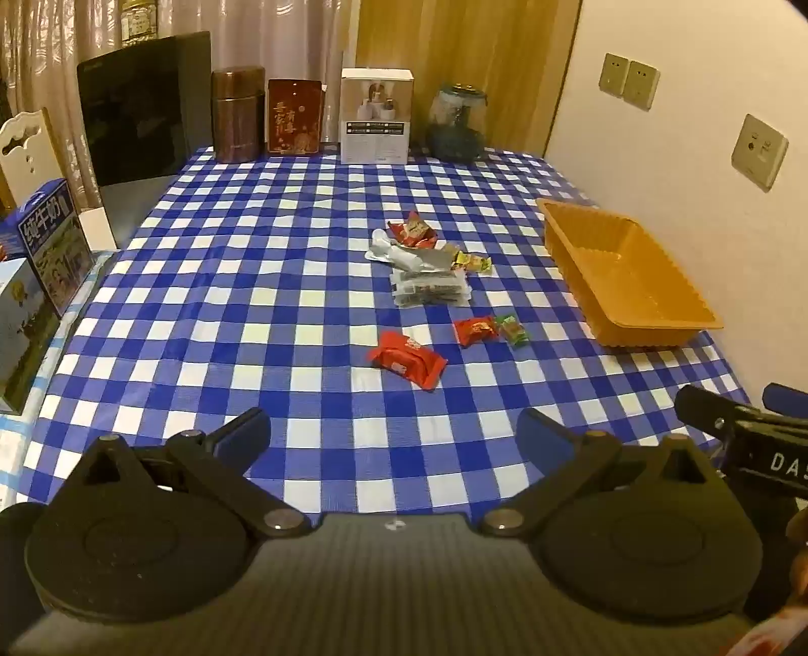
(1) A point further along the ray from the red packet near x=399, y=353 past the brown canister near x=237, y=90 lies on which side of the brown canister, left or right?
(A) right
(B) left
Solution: B
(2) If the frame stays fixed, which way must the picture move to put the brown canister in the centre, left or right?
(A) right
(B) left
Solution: A
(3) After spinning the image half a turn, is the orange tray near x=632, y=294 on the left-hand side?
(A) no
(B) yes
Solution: B
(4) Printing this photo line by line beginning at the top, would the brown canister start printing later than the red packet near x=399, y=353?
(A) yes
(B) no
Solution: B
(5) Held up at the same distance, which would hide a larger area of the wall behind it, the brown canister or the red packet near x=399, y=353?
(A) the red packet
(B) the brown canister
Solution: B
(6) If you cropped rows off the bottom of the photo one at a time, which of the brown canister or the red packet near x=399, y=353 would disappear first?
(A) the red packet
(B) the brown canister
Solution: A
